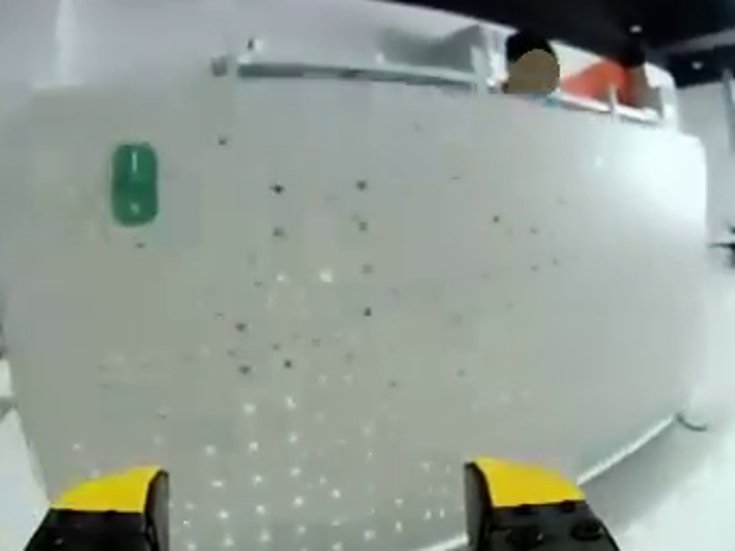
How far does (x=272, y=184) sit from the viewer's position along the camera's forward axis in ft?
0.800

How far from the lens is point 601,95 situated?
365.4cm

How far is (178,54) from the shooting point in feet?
7.528

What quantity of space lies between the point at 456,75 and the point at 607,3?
170.9 centimetres

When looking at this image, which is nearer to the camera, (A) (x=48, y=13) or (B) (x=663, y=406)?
(B) (x=663, y=406)

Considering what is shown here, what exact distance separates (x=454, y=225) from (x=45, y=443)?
0.293 meters

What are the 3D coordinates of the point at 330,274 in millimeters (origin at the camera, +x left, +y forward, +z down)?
(22, 265, -1)

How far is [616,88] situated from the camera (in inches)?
148.11

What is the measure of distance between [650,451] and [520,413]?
26.1cm

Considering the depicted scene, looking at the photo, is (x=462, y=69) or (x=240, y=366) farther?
(x=462, y=69)

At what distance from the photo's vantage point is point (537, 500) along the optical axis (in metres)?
0.092

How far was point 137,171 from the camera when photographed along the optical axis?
0.210 meters

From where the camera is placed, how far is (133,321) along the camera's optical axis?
0.220 m

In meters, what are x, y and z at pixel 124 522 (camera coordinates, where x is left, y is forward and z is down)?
(0.047, 0.072, 0.051)

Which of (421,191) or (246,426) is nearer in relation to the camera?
(246,426)

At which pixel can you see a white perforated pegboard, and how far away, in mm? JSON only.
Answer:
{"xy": [368, 312], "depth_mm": 279}

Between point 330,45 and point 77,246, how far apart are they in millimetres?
2868

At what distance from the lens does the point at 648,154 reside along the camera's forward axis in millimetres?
393
